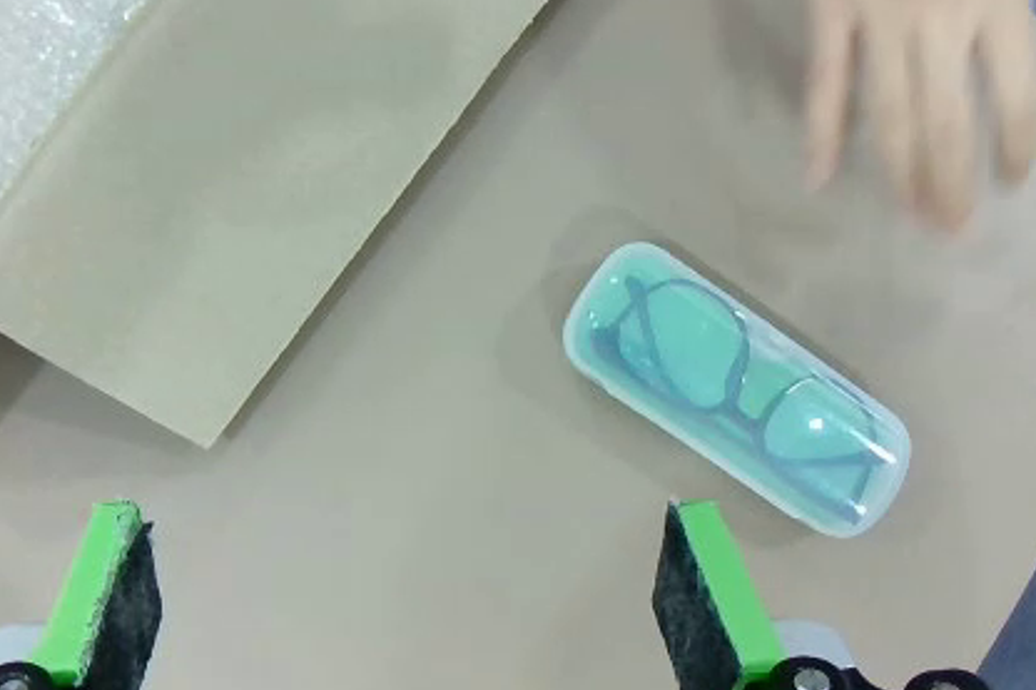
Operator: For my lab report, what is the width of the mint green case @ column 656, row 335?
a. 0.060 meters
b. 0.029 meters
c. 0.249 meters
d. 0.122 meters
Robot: a
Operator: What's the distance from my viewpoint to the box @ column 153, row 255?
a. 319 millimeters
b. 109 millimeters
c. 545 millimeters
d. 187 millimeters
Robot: a
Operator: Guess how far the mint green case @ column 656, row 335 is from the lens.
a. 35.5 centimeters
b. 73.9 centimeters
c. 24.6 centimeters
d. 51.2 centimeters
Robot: a
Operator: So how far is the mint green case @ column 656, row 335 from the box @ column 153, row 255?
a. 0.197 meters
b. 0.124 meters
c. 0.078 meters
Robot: a
